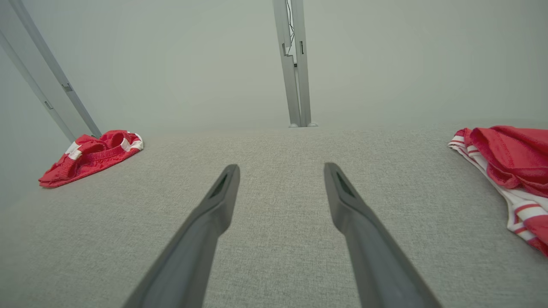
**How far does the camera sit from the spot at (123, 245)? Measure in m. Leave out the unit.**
0.248

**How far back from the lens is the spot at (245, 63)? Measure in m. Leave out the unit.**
0.681

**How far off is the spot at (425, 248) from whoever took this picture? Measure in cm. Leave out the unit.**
18.7

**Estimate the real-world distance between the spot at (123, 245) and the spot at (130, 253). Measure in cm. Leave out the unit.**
1.9

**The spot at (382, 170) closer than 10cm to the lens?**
no

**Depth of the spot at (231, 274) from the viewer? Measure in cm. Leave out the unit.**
19.9

